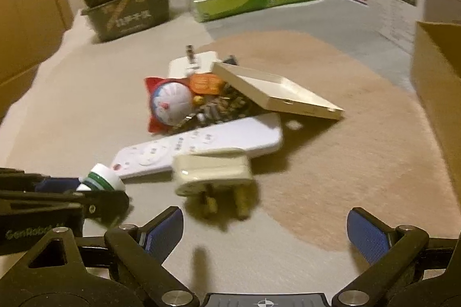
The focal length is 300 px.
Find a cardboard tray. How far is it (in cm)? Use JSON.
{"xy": [242, 77], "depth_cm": 22.8}
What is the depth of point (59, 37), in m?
1.407
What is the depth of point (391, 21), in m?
0.360
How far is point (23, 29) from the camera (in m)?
1.276
